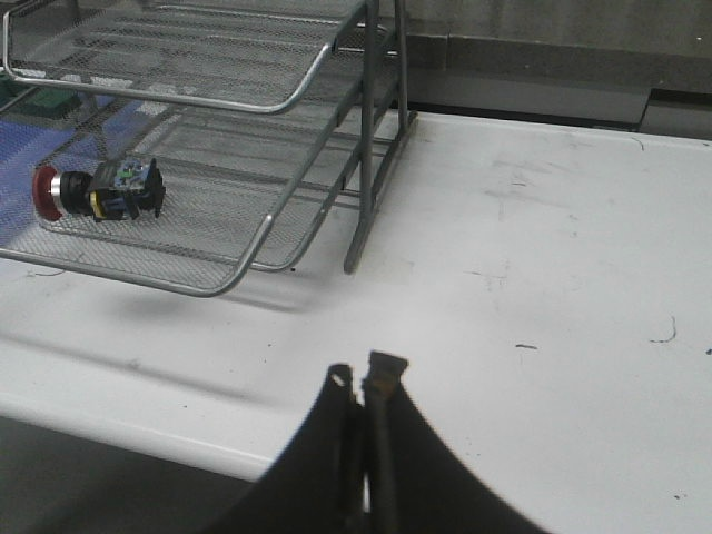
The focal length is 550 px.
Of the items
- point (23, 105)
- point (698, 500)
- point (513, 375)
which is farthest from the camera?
point (23, 105)

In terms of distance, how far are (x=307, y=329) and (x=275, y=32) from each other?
24.7 cm

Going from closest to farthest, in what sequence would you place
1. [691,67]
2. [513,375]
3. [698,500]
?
[698,500]
[513,375]
[691,67]

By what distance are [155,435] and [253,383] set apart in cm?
7.0

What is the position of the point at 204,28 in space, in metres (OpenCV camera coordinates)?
(-0.128, -0.195, 0.477)

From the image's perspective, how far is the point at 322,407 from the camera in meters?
0.092

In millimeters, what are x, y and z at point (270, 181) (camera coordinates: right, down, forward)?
(-82, -73, 550)

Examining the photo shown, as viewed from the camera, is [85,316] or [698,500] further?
[85,316]

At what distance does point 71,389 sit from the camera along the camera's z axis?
1.270 ft

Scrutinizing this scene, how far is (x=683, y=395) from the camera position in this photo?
0.373 meters

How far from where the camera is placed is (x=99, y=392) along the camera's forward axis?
1.263 ft

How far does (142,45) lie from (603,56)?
450 mm

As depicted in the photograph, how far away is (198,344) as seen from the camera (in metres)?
0.414

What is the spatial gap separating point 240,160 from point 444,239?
23.1 cm

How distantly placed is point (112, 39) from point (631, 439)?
19.27 inches

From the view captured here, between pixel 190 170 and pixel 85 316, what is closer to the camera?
pixel 85 316

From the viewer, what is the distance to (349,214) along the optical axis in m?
0.530

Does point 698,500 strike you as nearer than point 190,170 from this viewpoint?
Yes

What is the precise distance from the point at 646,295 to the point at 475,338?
5.88 inches

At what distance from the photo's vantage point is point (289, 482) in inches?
2.83

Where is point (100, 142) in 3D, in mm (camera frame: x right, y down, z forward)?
(-244, -108, 535)

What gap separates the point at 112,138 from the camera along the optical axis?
0.552 m

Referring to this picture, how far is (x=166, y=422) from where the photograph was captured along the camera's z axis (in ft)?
1.201
